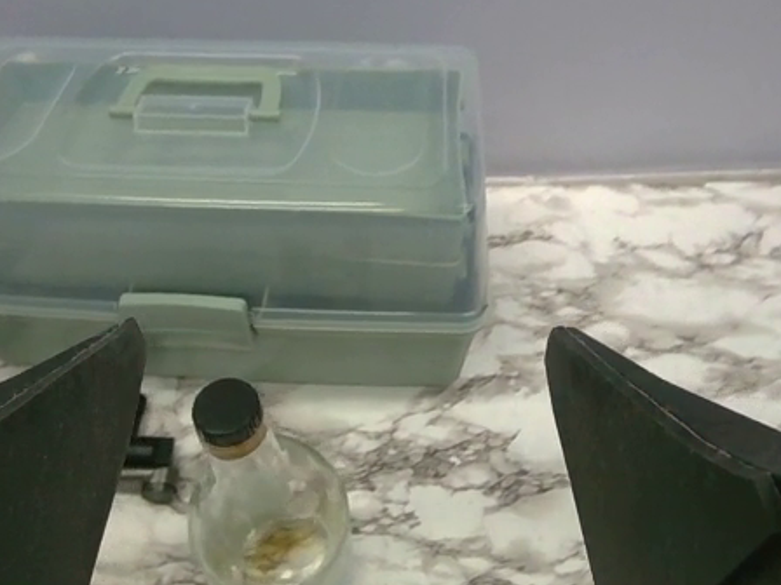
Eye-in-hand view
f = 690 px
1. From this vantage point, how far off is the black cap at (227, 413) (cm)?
28.0 centimetres
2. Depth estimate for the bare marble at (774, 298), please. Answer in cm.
62.6 centimetres
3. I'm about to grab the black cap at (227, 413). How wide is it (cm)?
2.8 centimetres
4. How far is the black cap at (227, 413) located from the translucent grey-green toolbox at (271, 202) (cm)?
17.6 centimetres
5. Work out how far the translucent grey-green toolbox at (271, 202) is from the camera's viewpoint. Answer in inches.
16.8 inches
